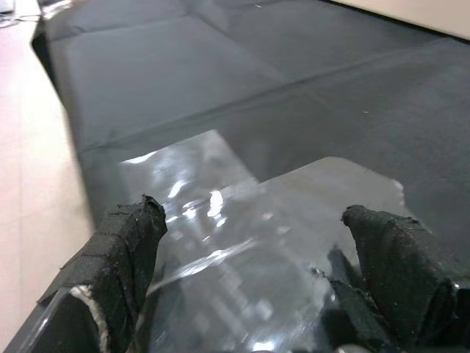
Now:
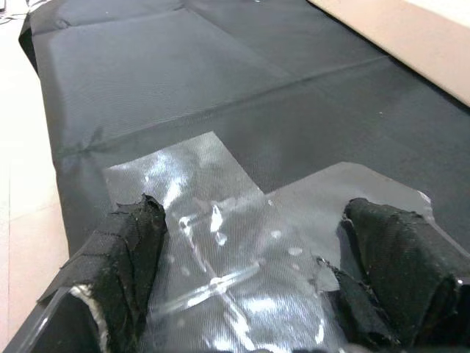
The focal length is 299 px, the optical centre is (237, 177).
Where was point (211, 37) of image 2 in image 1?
[214, 43]
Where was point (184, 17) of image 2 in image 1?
[189, 23]
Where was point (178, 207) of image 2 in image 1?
[182, 195]
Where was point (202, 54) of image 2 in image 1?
[205, 59]
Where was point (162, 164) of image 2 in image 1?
[170, 158]
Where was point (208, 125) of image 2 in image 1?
[211, 123]
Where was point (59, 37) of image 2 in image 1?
[74, 44]
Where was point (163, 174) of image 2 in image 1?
[170, 167]
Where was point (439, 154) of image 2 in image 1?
[415, 148]
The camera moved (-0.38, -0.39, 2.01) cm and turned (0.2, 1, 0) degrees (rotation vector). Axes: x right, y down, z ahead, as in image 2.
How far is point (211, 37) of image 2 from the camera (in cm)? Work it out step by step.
In image 1: (214, 43)
Lens distortion: small
With the camera's turn undone = (214, 43) rotated by (-0.2, -1, 0) degrees = (209, 44)
Shift in y = 44 - 37 = 7 px, too small to triangulate
Depth by eye: about 25.0 cm
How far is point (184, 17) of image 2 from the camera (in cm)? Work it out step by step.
In image 1: (189, 23)
Lens distortion: small
With the camera's turn undone = (189, 23) rotated by (-0.2, -1, 0) degrees = (184, 24)
Shift in y = 24 - 17 = 7 px, too small to triangulate
Depth by eye: about 28.4 cm
